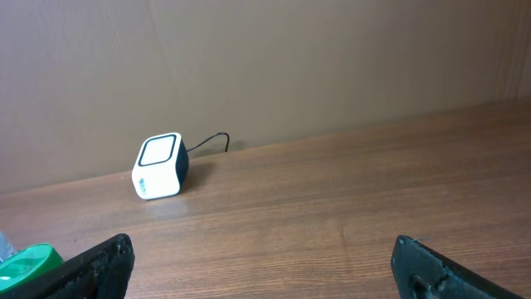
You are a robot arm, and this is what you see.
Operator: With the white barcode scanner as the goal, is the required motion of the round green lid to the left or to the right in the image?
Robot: right
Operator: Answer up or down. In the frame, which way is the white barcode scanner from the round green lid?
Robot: up
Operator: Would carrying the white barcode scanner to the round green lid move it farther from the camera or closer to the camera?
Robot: closer
